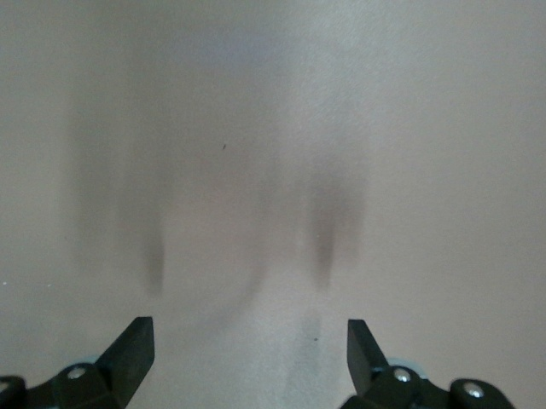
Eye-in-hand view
Question: How far into the scene is the surface at <260, 304>, counting from the camera (centimeters)? Roughly is fine. Digits only.
Answer: 18

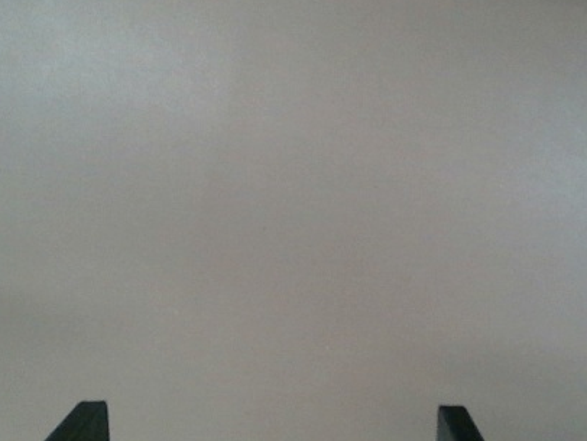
Question: How far into the scene is the surface at <417, 156>, counting from the camera (centimeters)? Roughly is fine. Digits only.
Answer: 55

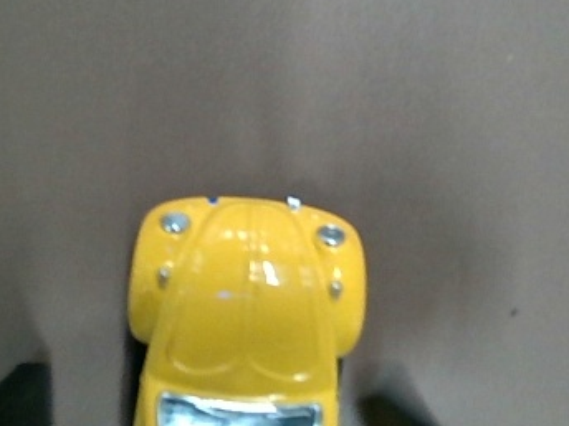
Question: How far into the scene is the surface at <568, 146>, counting from the camera (centimeters)? Roughly is fine. Digits only.
Answer: 14

